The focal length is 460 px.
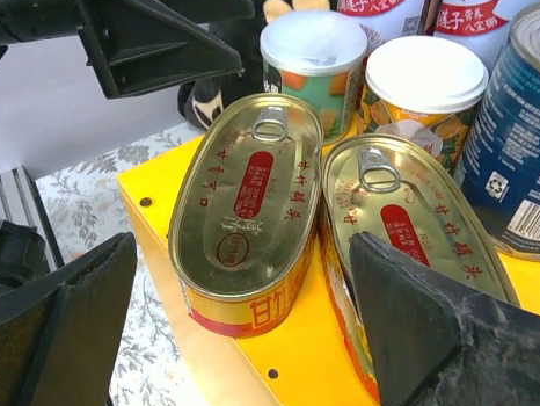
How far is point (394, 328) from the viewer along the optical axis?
110mm

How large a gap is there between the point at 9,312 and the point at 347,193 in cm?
18.4

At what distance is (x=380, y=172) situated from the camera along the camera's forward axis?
25.0 cm

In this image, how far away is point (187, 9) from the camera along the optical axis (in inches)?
13.02

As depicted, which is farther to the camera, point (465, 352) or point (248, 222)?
point (248, 222)

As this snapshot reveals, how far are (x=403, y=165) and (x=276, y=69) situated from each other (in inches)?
3.81

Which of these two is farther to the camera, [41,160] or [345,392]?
[41,160]

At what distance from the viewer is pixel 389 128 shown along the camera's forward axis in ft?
0.864

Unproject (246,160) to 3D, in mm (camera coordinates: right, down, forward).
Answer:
(-13, -24, 254)

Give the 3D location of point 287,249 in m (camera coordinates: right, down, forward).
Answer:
(0.008, 0.022, 0.213)

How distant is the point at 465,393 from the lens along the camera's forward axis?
3.00 inches

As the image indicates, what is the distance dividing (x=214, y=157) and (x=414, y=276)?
16.9 cm

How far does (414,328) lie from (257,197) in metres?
0.145

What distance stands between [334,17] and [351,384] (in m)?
0.222

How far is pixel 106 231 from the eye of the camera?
709 mm

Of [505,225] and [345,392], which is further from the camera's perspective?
[505,225]

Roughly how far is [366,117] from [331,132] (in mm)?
28

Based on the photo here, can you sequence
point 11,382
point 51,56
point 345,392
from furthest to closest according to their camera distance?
point 51,56 > point 345,392 > point 11,382

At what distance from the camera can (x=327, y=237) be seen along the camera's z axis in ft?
0.766

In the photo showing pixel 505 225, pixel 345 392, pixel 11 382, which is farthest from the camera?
pixel 505 225

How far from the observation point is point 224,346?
10.07 inches

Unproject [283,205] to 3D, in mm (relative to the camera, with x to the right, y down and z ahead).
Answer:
(7, 1, 231)

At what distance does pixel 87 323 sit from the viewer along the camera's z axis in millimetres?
104
